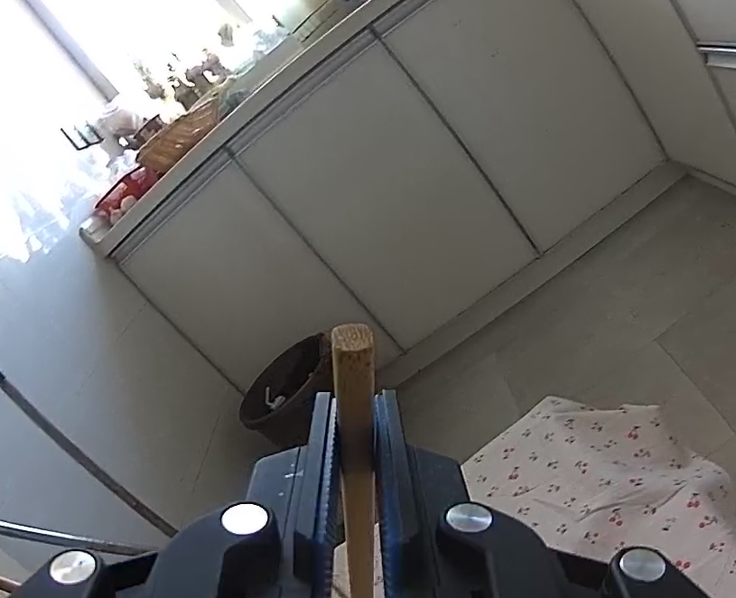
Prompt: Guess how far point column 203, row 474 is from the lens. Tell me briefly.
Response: Point column 203, row 474 sits 107.9cm from the camera.

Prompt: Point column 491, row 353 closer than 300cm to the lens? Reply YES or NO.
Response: YES.

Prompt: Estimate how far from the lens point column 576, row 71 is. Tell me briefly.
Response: Relative to the camera, point column 576, row 71 sits at a depth of 108.5cm.

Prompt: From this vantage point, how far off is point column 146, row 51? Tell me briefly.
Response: Point column 146, row 51 appears at a camera distance of 161.8cm.

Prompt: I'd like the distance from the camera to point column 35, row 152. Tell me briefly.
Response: In this image, the depth of point column 35, row 152 is roughly 119.7cm.

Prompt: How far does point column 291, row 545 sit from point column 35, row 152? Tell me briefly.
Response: The 3D distance between point column 35, row 152 and point column 291, row 545 comes to 145.5cm.

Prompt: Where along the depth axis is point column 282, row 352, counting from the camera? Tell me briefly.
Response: The depth of point column 282, row 352 is 135.2cm.

